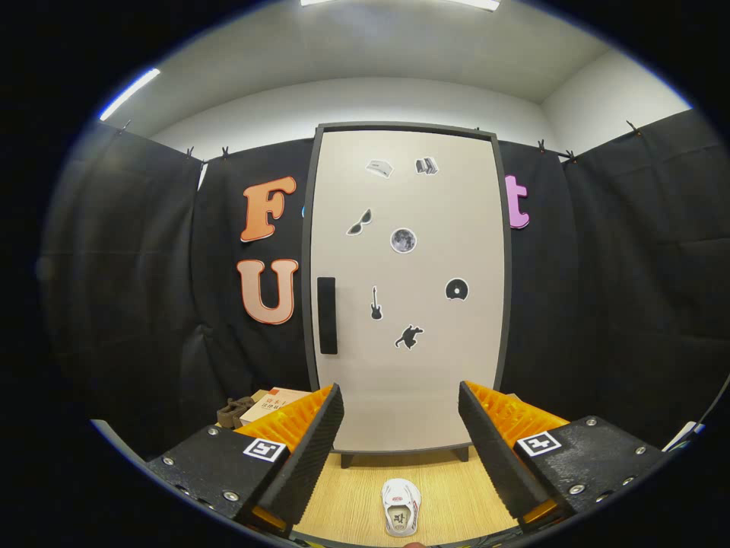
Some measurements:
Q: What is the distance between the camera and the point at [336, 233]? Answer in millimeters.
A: 370
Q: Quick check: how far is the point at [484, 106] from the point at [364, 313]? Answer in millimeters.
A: 1424
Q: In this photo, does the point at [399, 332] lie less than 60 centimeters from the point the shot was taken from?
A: yes
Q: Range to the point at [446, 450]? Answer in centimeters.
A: 41.2
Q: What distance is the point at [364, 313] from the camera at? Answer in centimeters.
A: 36.5
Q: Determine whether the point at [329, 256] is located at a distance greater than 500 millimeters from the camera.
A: no
